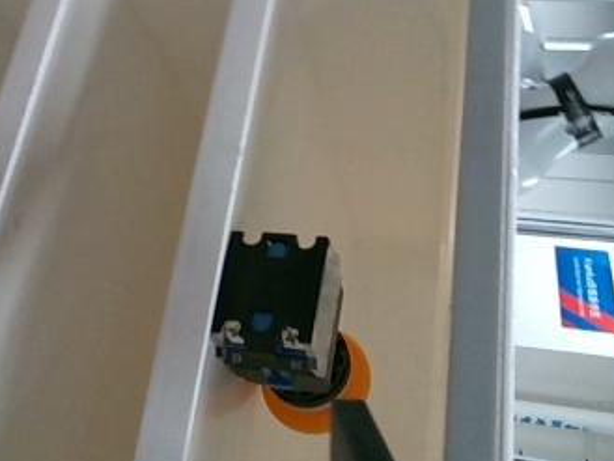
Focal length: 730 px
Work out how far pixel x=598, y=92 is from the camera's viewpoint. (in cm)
Maybe 68.6cm.

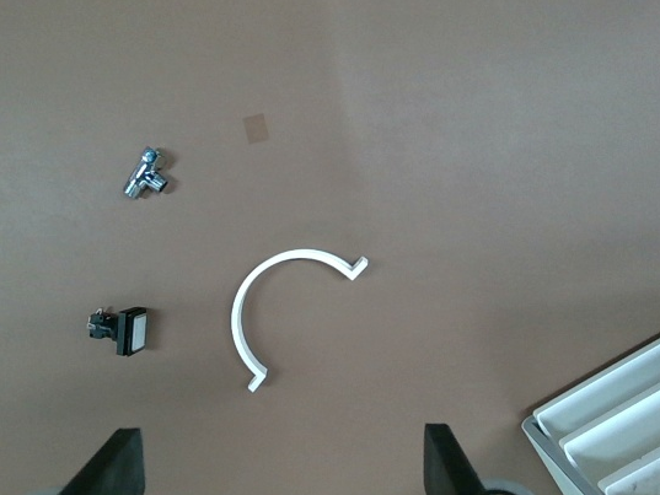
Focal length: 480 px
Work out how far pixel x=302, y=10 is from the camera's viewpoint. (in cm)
Maybe 52.2cm.

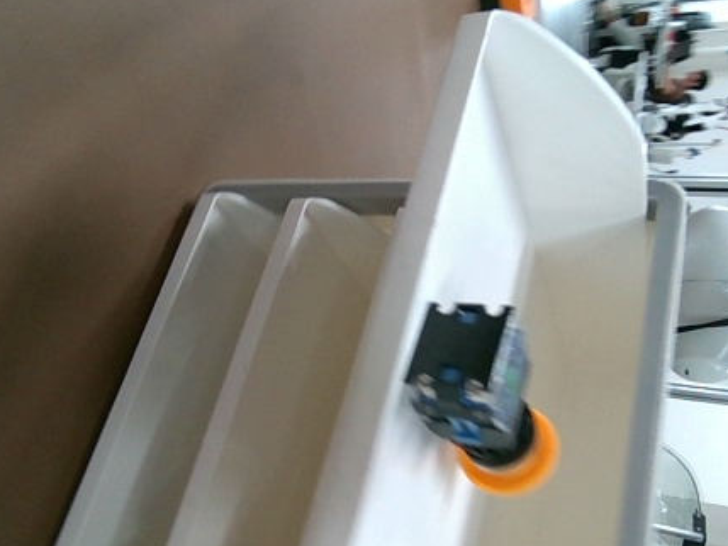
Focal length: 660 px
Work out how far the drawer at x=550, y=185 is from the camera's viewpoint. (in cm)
Maybe 31.5cm.

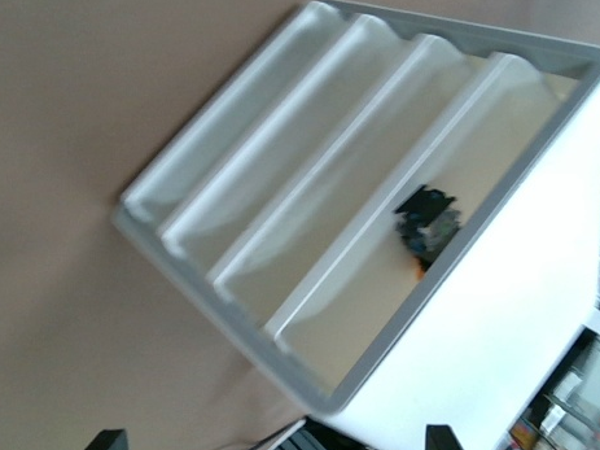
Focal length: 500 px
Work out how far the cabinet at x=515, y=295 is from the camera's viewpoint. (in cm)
Maybe 34.7cm.

